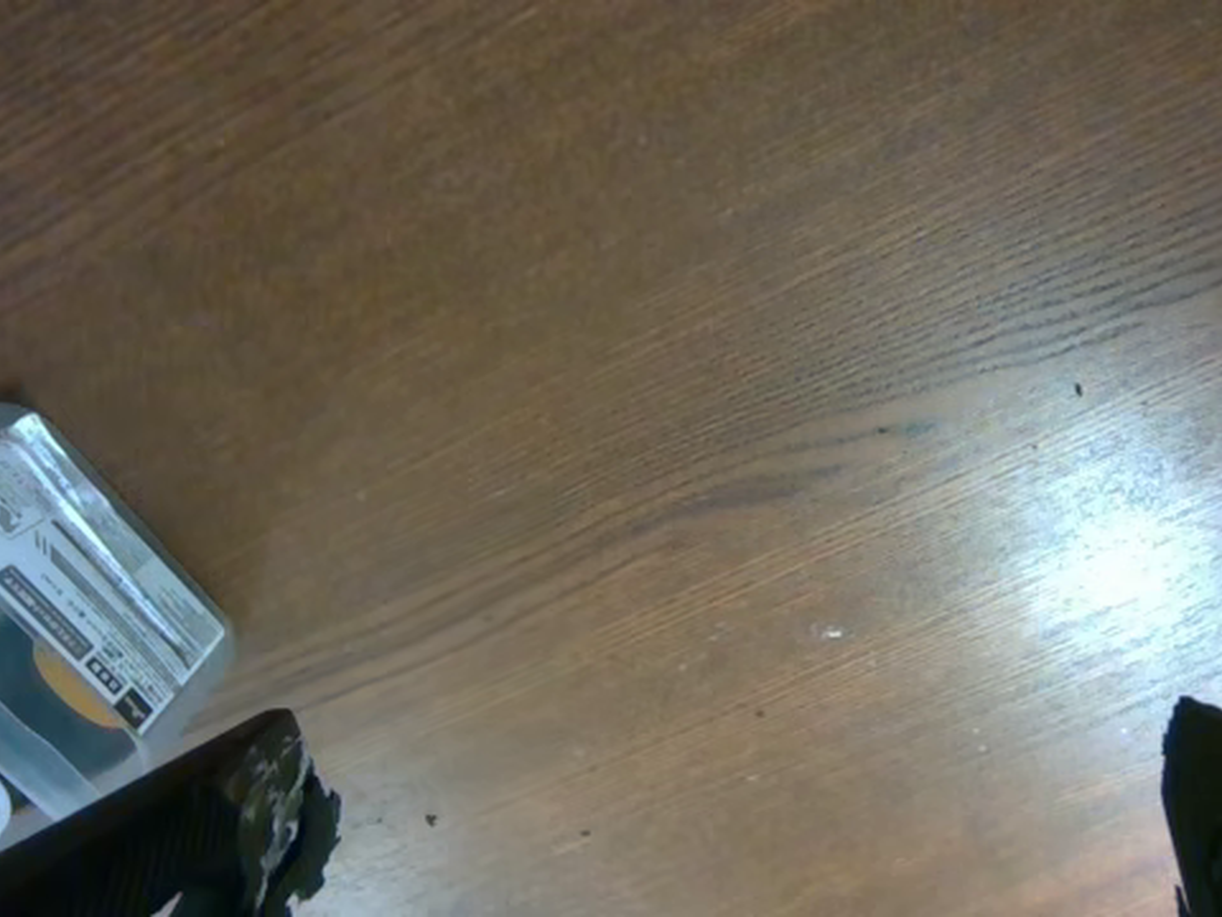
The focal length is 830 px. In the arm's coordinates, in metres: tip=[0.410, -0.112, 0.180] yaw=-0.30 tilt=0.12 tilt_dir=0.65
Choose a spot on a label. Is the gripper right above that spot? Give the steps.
Label: pixel (3, 495)
Going straight down, the gripper lands at: (669, 375)
Offset right in the image ≈ -0.187 m
Offset up in the image ≈ -0.020 m
Image right, in the arm's axes = (cos(yaw), sin(yaw)) = (cos(-0.30), sin(-0.30)) = (0.955, -0.296)
Image up, in the arm's axes = (-sin(yaw), cos(yaw)) = (0.296, 0.955)
Move = offset right × image right + offset up × image up = -0.187 × (0.955, -0.296) + (-0.020) × (0.296, 0.955) = (-0.185, 0.036) m
Target = tip + move = (0.410, -0.112) + (-0.185, 0.036) = (0.225, -0.076) m
Distance to move = √((-0.185)² + 0.036²) = 0.188 m
Lined up (within 0.02 m)? 0.188 ≥ 0.02, so no
